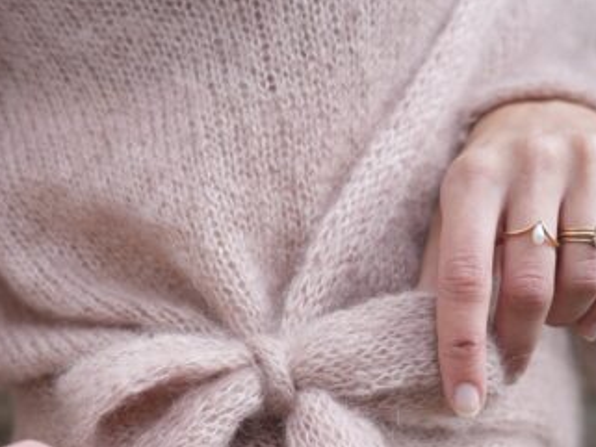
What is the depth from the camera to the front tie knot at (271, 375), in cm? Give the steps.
Edges: (266, 334), (285, 417)
Actual size across the view ≈ 3.2 cm
Size in pixels = √((285 − 266)² + (417 − 334)²) = 85 px
Focal length ≈ 1950 px
Depth = focal length × actual size / size in pixels = 1950 × 3.2 / 85 = 73.4 cm
